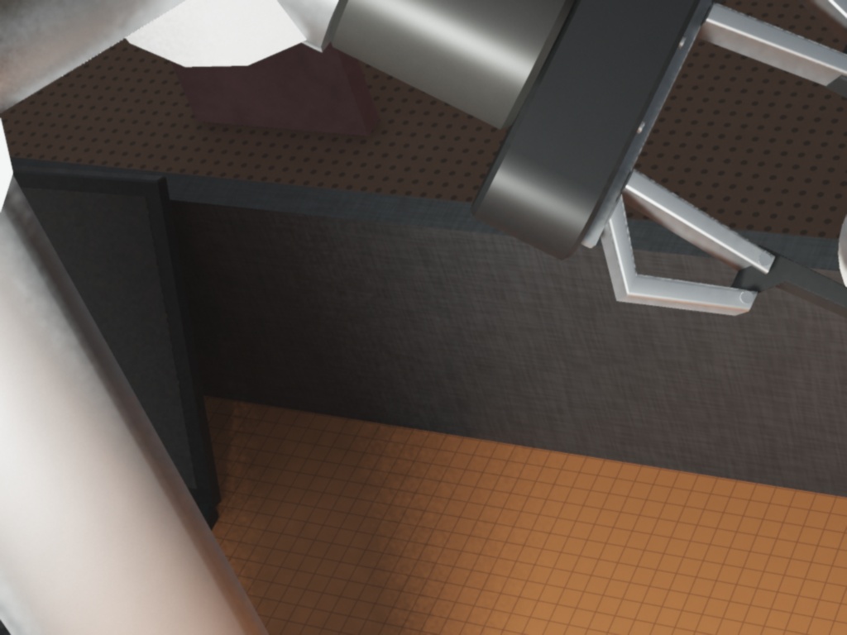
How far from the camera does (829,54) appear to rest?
759 mm

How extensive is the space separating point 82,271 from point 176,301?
0.193 ft

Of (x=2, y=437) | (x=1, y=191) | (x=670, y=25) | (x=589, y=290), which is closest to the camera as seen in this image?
(x=1, y=191)

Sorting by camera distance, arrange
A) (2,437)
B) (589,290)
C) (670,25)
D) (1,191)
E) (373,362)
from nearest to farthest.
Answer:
(1,191), (2,437), (670,25), (589,290), (373,362)

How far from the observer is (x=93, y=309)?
1.135 m

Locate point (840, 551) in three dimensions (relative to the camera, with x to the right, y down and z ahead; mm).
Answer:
(205, 115, 1034)

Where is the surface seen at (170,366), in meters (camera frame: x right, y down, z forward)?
(-0.135, 0.026, 1.127)

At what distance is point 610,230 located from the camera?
29.60 inches

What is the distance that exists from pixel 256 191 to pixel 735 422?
0.900 ft

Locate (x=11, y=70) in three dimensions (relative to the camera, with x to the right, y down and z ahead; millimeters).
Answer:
(-121, -73, 619)

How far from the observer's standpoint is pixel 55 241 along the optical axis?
112.7 centimetres

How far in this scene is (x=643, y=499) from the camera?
1092 mm

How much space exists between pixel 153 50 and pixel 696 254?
0.329 meters

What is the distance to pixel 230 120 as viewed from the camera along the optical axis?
2715 millimetres

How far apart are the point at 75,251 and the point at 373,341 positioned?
0.544 feet

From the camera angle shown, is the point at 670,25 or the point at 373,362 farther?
the point at 373,362

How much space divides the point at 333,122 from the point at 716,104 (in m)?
0.480

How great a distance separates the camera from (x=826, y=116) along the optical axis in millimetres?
2426

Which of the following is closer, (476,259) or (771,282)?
(771,282)

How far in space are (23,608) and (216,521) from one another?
1.517 feet

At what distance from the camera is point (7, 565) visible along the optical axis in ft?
2.235

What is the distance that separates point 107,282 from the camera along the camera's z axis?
1.122 meters
